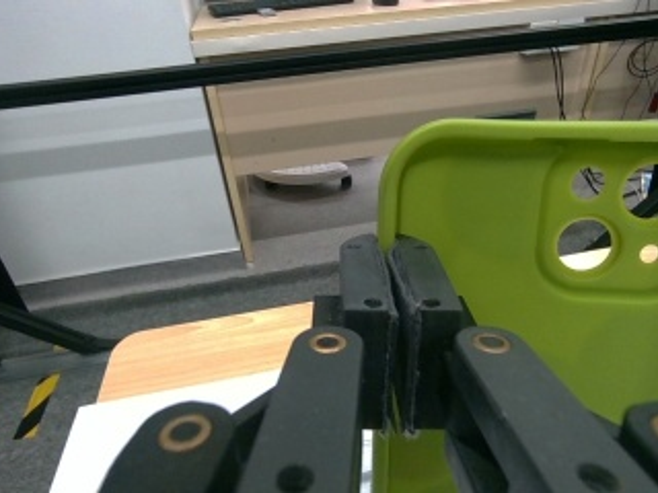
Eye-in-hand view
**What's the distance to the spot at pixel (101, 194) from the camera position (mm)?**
1324 mm

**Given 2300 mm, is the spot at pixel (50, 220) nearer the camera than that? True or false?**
true

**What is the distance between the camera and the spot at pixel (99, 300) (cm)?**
148.1 cm

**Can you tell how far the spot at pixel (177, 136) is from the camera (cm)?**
127.1 cm

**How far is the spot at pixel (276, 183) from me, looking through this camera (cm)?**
194.5 cm

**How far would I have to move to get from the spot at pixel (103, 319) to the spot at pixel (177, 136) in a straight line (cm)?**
62.7 cm

